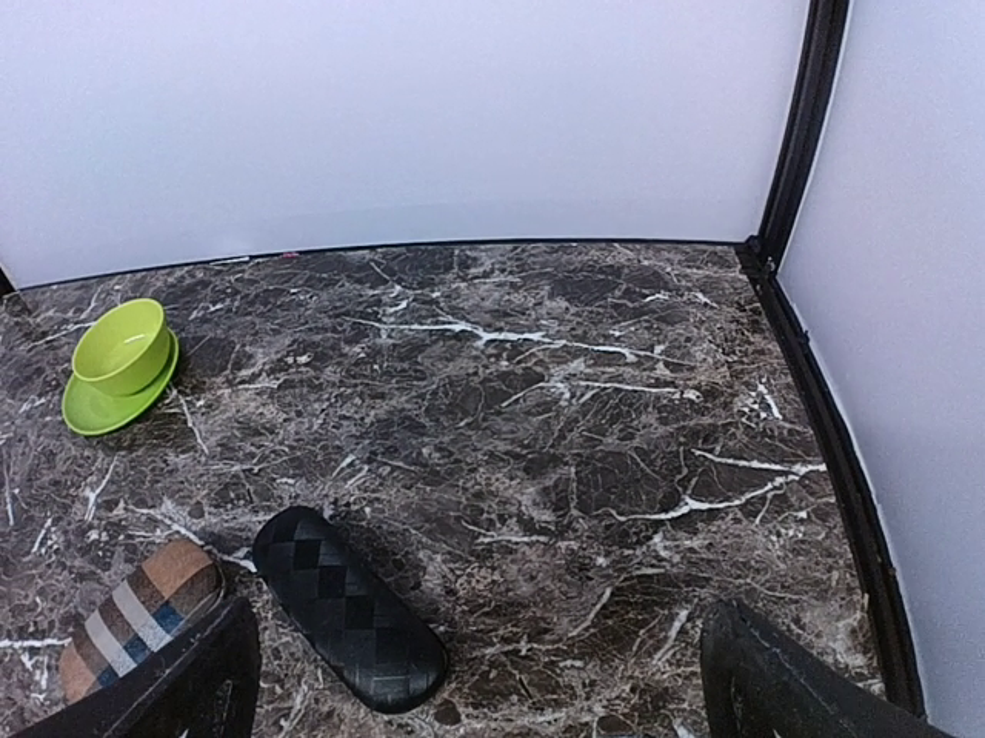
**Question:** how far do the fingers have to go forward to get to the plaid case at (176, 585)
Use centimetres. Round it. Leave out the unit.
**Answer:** 14

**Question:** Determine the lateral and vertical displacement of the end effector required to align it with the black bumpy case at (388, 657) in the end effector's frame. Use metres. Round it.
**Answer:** left: 0.05, down: 0.17

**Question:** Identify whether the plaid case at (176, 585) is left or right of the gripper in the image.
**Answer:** left

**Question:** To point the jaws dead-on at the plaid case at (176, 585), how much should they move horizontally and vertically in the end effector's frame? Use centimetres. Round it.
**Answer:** left: 20, down: 17

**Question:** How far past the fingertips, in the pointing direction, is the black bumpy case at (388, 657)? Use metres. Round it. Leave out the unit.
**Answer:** 0.11

